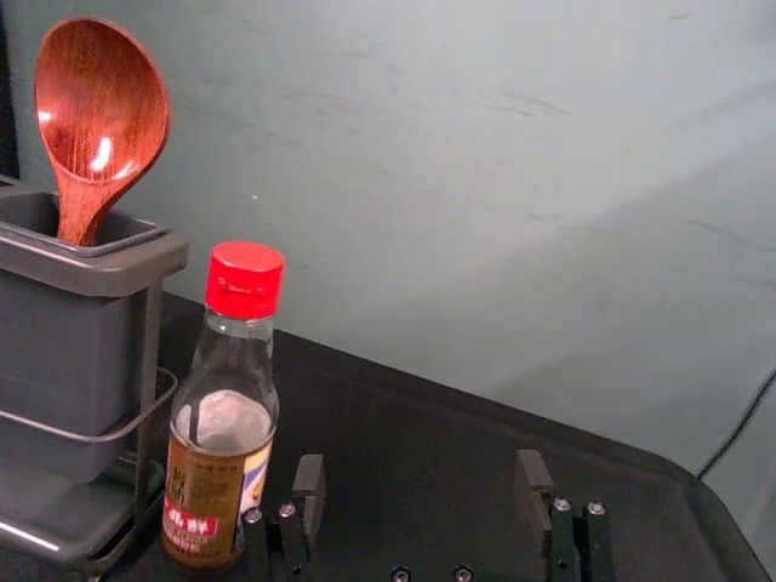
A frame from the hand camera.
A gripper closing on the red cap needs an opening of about 3 cm.
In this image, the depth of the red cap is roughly 18 cm.
